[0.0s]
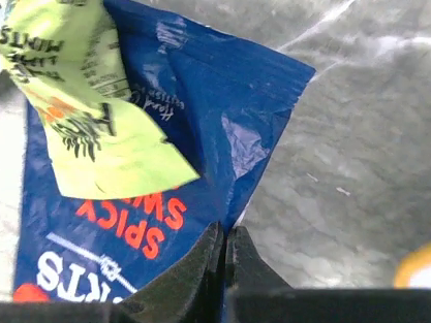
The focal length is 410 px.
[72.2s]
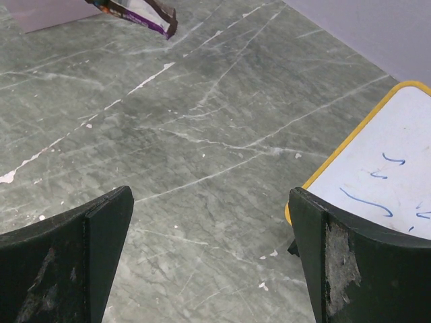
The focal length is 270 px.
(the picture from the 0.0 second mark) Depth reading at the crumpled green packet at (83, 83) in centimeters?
15.6
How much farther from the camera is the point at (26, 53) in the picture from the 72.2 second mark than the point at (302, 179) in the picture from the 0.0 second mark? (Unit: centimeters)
23.8
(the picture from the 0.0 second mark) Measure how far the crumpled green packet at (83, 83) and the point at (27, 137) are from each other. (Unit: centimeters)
7.5
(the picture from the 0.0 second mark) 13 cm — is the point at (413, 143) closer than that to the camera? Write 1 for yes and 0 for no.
0
